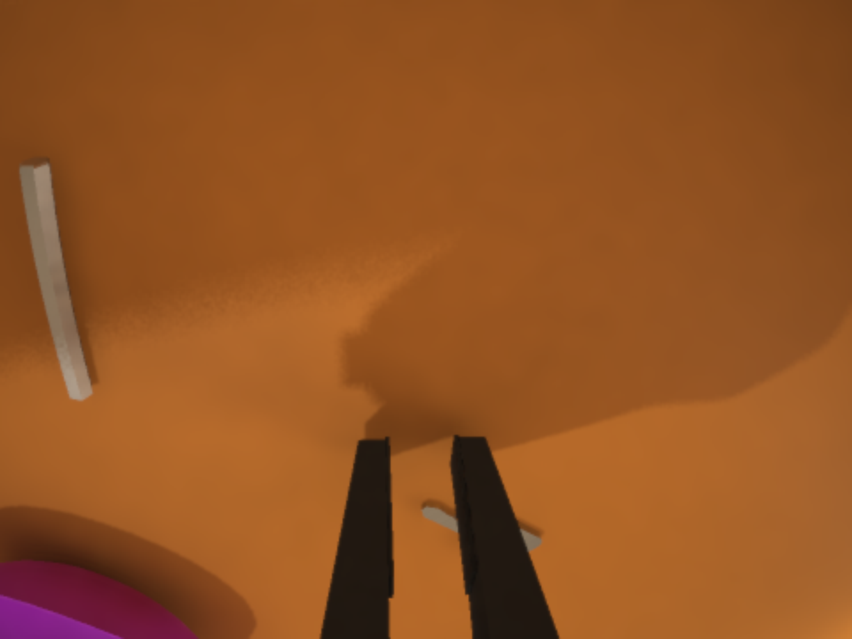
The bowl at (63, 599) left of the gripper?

Yes

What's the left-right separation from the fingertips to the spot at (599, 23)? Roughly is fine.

Around 3 cm right.

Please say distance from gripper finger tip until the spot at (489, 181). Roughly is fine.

About 7 cm from the spot at (489, 181).

